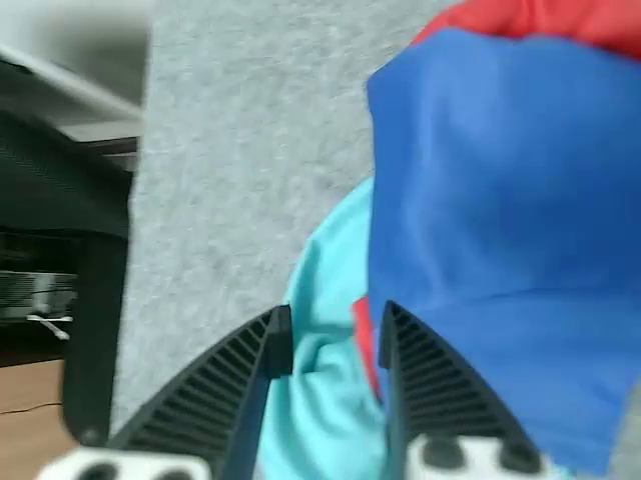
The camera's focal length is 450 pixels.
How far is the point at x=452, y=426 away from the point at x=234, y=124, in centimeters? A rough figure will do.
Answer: About 26 cm apart.
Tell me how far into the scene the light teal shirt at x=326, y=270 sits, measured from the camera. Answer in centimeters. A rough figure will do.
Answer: 26 cm from the camera.
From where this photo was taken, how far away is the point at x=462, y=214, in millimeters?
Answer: Maybe 213 mm.
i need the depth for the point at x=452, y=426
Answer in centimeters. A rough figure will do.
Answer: 8 cm.
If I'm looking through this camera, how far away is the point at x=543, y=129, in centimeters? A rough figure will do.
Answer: 21 cm.
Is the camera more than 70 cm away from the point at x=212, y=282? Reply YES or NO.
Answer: NO
